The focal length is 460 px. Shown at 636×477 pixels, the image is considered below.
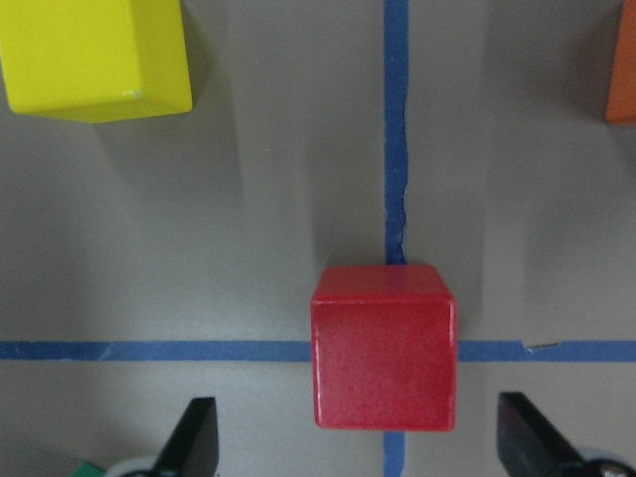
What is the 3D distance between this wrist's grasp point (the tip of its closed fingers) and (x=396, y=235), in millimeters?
74

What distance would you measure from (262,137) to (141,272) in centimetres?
8.4

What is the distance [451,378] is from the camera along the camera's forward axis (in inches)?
6.08

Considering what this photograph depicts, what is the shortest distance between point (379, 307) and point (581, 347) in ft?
0.350

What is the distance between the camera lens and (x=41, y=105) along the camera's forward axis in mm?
157

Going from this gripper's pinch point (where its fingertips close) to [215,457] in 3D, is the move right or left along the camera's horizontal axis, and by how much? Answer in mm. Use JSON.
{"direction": "left", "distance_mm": 45}

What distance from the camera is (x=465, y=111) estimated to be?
0.187 metres

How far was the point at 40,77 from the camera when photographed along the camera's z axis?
0.506ft

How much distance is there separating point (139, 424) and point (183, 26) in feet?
0.611

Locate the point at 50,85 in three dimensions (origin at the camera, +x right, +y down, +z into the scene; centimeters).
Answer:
(-9.2, -5.0, 15.4)

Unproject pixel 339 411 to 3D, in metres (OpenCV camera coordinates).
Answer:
(0.005, 0.062, 0.160)

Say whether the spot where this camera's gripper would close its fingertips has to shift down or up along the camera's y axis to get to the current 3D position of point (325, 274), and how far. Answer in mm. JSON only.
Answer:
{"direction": "up", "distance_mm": 44}

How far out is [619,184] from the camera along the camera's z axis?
0.612ft

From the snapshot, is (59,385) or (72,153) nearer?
(72,153)

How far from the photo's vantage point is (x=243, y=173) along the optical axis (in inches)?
7.87

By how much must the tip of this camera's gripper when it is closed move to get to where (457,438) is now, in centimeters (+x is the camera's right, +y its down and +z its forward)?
(5.1, 3.4, 5.2)

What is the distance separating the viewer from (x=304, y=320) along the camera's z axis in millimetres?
209

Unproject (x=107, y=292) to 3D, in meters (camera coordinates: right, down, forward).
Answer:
(-0.102, 0.027, 0.216)

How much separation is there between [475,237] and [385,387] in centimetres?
7.7

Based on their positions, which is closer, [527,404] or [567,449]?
[567,449]

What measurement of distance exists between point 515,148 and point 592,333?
8.7cm

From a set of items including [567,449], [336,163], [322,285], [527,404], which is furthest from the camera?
[336,163]

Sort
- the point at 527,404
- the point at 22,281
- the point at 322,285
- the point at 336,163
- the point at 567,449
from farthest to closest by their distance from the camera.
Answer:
the point at 22,281 > the point at 336,163 > the point at 322,285 > the point at 527,404 > the point at 567,449

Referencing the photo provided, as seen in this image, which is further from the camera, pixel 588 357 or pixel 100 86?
pixel 588 357

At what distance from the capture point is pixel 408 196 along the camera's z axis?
0.195 meters

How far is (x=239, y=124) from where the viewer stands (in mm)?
196

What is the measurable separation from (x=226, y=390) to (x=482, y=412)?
0.119 m
